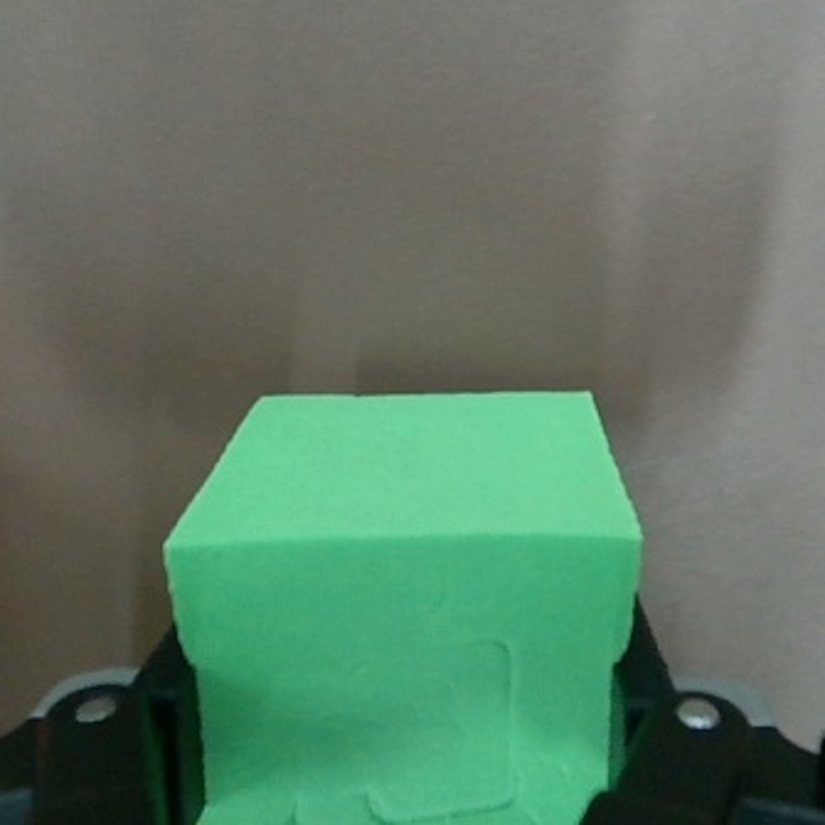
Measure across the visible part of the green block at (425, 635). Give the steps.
Physical size ≈ 5.7 cm
Edges: (181, 635), (626, 635)
Size in the image = 626 - 181 = 445 px
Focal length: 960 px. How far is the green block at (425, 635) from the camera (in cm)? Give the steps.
Distance from the camera = focal length · physical size / size in the image = 960 · 5.7 / 445 = 12.3 cm
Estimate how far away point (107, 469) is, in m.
0.194
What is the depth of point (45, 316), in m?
0.188
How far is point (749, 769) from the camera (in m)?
0.108
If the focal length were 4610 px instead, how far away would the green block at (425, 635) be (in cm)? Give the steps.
Distance from the camera = focal length · physical size / size in the image = 4610 · 5.7 / 445 = 59.0 cm
